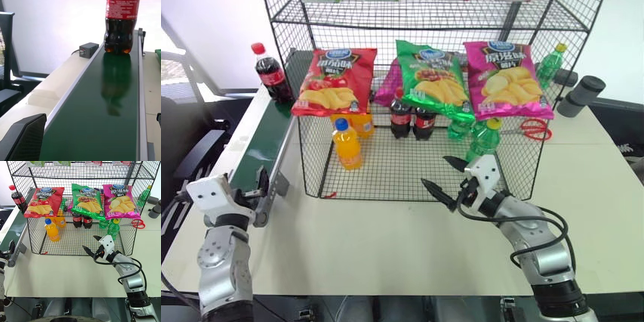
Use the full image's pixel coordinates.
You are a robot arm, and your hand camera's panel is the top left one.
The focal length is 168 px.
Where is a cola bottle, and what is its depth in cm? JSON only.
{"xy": [121, 25], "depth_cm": 30.6}
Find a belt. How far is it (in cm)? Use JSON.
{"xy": [95, 127], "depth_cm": 15.0}
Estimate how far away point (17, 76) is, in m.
1.041
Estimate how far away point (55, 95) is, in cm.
34.9
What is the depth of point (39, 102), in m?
0.330
